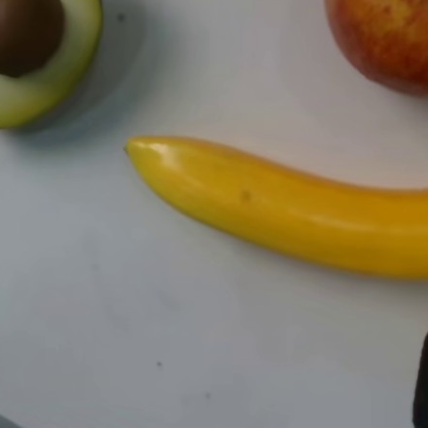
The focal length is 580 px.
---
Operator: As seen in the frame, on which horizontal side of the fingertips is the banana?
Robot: Right.
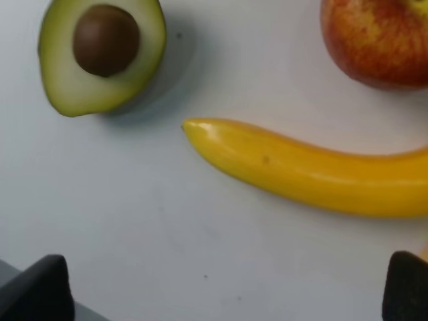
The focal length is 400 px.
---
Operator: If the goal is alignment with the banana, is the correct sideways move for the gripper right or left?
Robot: Right.
